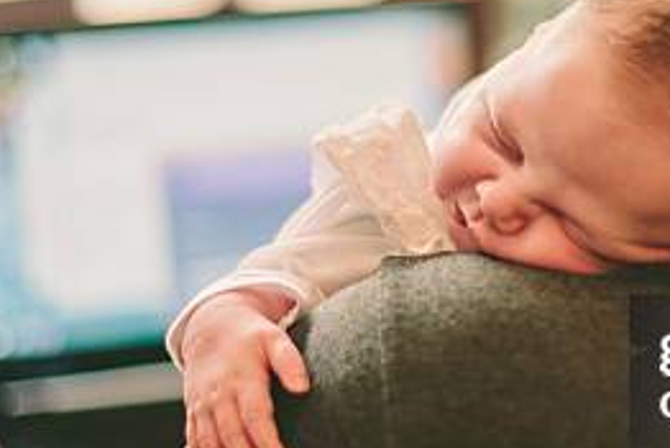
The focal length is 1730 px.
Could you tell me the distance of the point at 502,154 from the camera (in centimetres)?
85

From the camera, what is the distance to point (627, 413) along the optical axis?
2.26ft

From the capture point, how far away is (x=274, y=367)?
754mm

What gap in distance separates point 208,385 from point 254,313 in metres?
0.05

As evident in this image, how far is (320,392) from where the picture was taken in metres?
0.73

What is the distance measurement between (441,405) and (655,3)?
0.22m

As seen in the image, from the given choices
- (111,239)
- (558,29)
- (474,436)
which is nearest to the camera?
(474,436)

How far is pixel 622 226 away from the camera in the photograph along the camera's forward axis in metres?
0.79

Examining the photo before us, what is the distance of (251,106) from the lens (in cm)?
156

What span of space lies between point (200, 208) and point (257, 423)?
828 mm

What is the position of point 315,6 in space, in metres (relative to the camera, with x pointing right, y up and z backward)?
(-0.02, 0.20, -1.58)

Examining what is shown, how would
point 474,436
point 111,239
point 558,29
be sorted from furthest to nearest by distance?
point 111,239
point 558,29
point 474,436

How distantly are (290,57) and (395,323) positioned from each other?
2.93 feet

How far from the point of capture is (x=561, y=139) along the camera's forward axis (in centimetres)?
80

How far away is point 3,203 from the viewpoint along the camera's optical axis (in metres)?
1.48

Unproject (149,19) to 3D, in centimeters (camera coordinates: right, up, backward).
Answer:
(-16, 18, -151)

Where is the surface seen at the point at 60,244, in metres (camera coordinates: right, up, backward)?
(-0.23, -0.02, -1.51)

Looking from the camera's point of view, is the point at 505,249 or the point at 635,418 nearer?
the point at 635,418

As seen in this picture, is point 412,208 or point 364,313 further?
point 412,208

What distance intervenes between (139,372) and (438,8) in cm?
44

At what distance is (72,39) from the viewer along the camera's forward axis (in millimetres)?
1489

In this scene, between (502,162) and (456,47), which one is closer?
(502,162)
